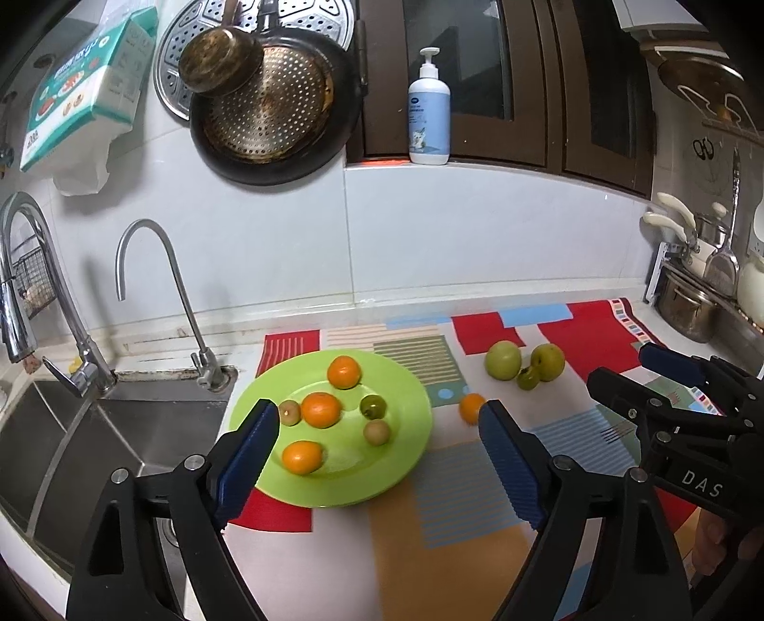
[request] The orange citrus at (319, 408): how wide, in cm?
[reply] Looks like 4.1 centimetres.
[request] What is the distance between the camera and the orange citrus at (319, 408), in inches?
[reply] About 11.1 inches.
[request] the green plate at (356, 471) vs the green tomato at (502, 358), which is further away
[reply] the green tomato
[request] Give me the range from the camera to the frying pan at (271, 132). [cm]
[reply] The camera is 27.3 centimetres from the frying pan at (271, 132).
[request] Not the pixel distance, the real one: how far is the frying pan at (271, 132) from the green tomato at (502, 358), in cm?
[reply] I'd say 39.0 centimetres.
